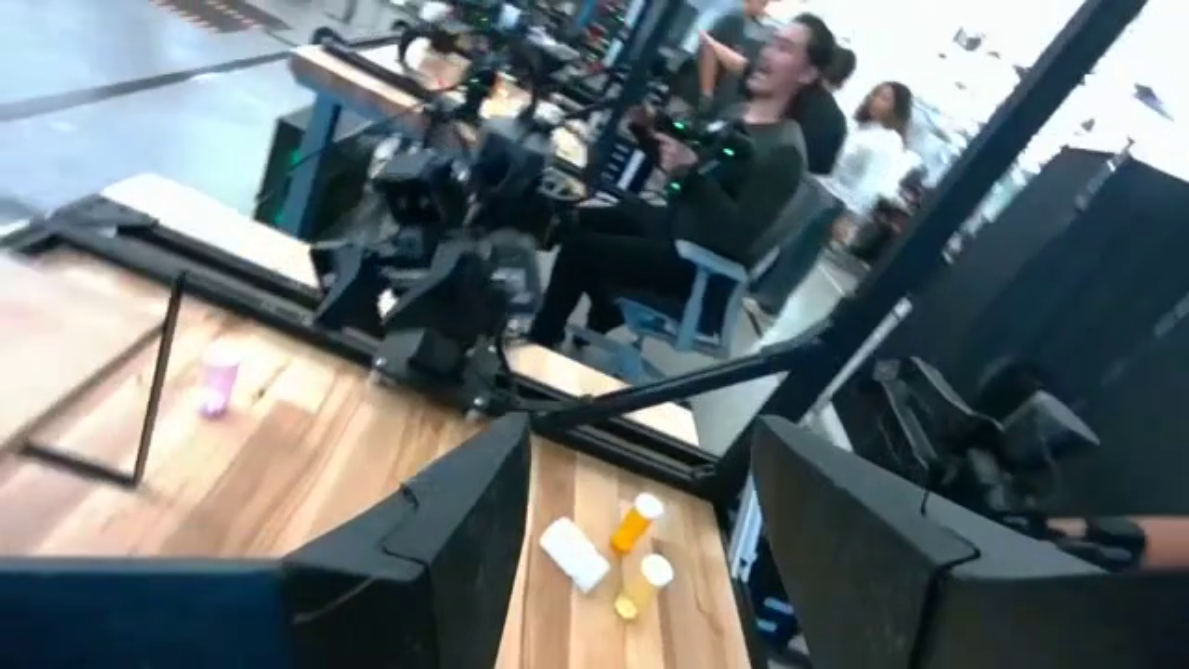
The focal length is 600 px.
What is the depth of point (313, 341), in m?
0.62
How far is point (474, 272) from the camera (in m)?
0.45
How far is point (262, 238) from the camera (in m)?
0.72
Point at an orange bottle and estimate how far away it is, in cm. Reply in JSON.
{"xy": [645, 510], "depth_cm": 56.3}
